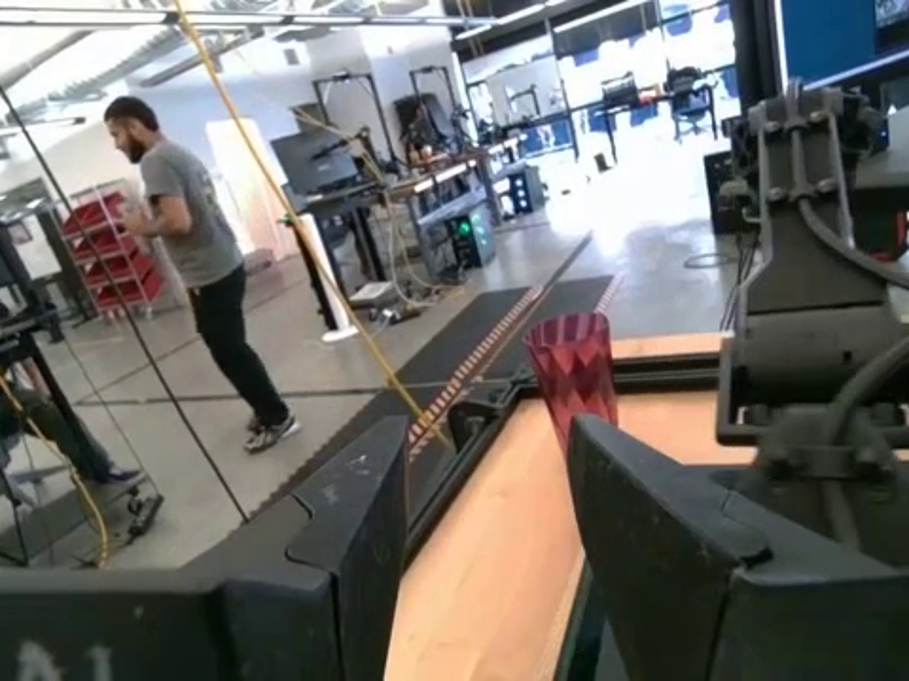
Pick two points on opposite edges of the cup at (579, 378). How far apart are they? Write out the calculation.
True size ≈ 7.9 cm
Opposite edges: (540, 391), (612, 368)
Apparent size = √((612 - 540)² + (391 - 368)²) = 76 px
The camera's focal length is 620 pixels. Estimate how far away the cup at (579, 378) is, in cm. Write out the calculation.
Depth = focal length · true size / apparent size = 620 · 7.9 / 76 = 64.4 cm
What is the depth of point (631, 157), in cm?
549.4
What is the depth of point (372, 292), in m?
4.759
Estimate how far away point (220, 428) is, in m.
3.386
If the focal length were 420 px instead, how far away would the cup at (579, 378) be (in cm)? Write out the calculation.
Depth = focal length · true size / apparent size = 420 · 7.9 / 76 = 43.7 cm
